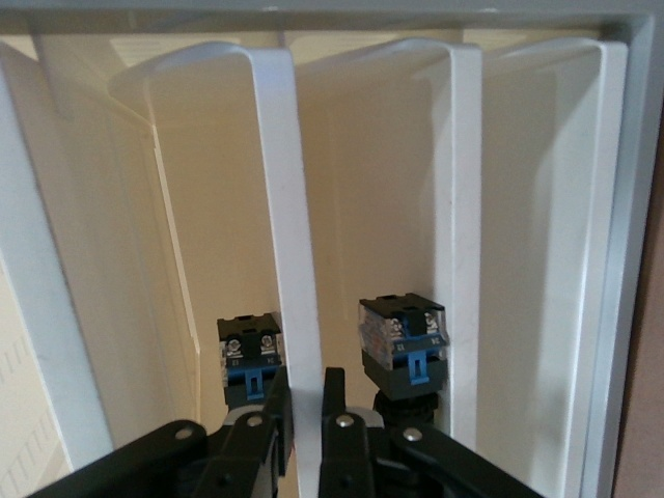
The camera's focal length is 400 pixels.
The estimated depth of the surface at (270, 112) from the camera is 11.2 centimeters.
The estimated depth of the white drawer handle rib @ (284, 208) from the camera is 11.9 centimeters.
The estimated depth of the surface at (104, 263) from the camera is 14.4 centimeters.
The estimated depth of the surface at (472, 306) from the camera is 15.9 centimeters.
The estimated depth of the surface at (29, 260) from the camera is 10.0 centimeters.
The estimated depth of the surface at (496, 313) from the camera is 23.8 centimeters.
